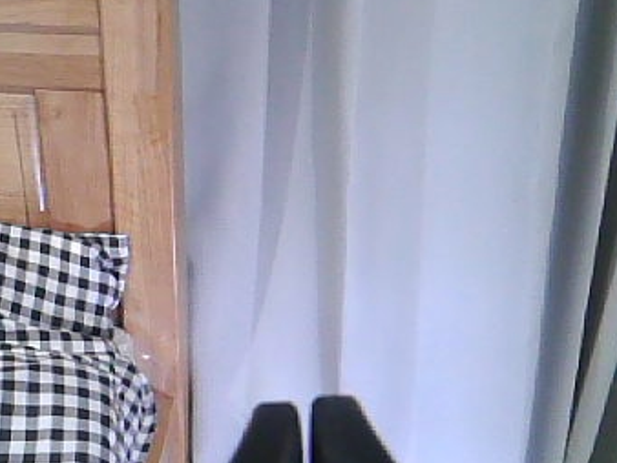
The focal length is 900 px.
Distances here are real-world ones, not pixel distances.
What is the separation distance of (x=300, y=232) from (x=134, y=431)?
11.41 inches

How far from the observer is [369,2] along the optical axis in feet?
2.833

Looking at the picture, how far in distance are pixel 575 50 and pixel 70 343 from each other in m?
0.619

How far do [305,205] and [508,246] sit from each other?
22.7cm

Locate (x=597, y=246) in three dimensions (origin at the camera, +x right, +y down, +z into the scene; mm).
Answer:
(362, 20, 1143)

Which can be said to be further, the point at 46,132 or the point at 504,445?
the point at 504,445

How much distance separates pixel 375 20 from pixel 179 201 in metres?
0.259

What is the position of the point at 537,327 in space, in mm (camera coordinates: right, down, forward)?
(260, 109, 1032)

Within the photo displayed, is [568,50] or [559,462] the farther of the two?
[559,462]

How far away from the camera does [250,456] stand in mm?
99

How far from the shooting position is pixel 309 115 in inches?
37.46

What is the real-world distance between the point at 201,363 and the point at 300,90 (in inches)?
13.14

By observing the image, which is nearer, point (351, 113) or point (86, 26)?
point (86, 26)

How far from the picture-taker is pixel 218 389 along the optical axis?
1049mm

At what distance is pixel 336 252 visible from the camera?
0.960m

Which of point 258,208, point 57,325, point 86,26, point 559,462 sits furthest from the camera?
point 559,462

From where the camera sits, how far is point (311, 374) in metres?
1.037

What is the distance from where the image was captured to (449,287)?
39.97 inches

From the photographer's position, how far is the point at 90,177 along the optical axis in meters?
0.877

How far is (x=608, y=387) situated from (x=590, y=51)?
1.521 ft

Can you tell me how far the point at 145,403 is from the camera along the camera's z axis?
0.880 metres

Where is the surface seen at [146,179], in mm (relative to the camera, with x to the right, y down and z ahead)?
(-155, -50, 864)

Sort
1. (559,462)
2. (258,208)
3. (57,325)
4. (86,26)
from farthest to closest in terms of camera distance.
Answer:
1. (559,462)
2. (258,208)
3. (57,325)
4. (86,26)
